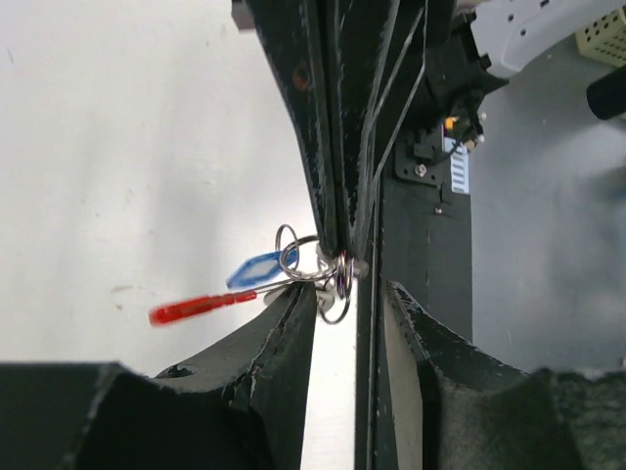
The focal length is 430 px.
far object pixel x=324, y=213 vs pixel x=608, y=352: pixel x=608, y=352
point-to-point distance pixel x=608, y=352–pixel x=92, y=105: 72 cm
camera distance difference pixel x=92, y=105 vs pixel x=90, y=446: 39 cm
